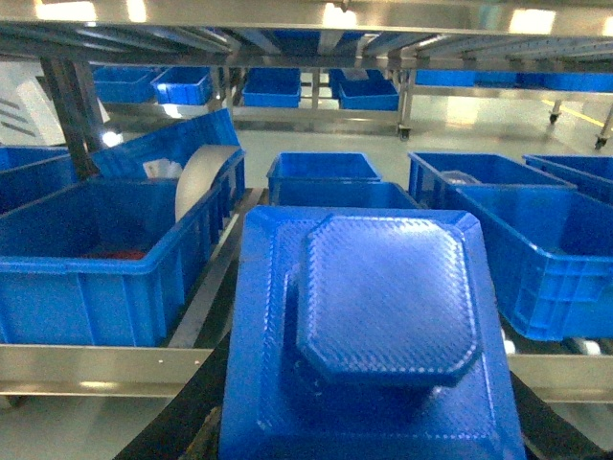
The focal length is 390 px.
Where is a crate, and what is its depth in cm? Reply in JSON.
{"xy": [431, 184], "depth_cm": 117.6}
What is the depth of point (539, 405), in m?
0.067
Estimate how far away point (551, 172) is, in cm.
128.9
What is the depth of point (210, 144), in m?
1.040
